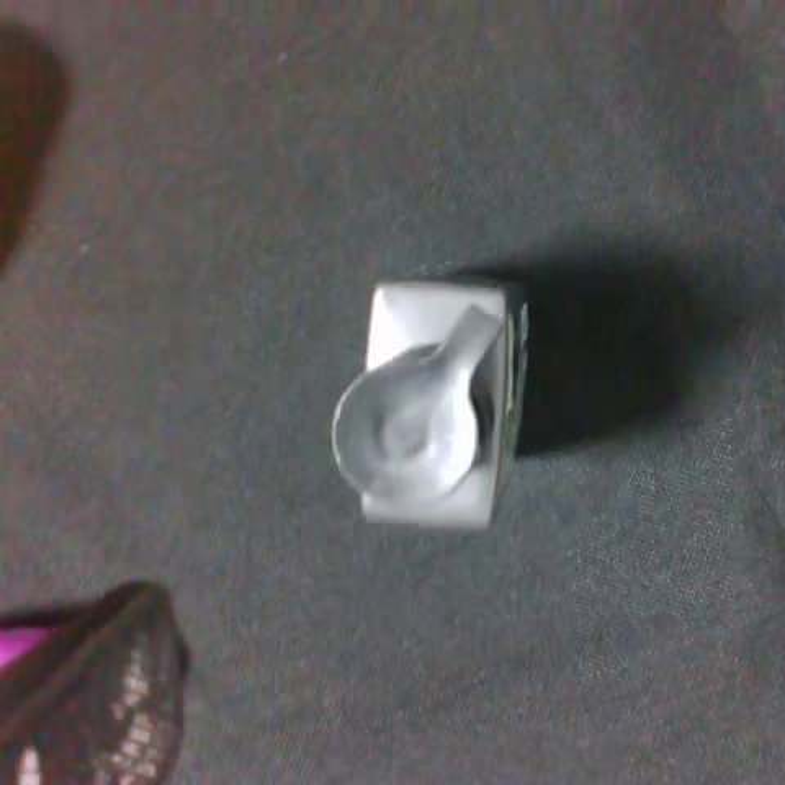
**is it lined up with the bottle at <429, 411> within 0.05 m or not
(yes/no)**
yes

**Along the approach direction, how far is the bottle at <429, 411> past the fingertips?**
0.095 m

